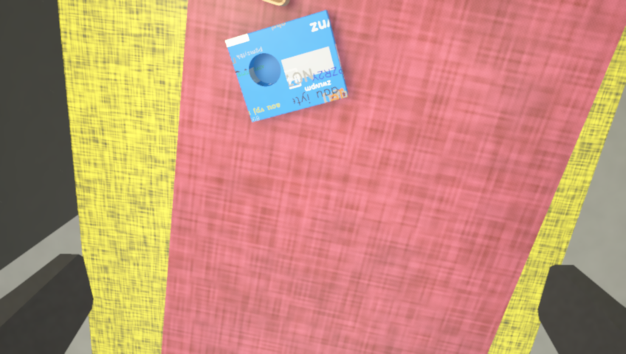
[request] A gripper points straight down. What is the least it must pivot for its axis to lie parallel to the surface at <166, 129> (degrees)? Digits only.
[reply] 90
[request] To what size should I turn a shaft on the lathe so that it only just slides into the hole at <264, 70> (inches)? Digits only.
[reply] 1
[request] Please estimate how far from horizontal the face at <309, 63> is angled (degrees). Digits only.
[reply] 0
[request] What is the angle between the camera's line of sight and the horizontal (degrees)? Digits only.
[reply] 69
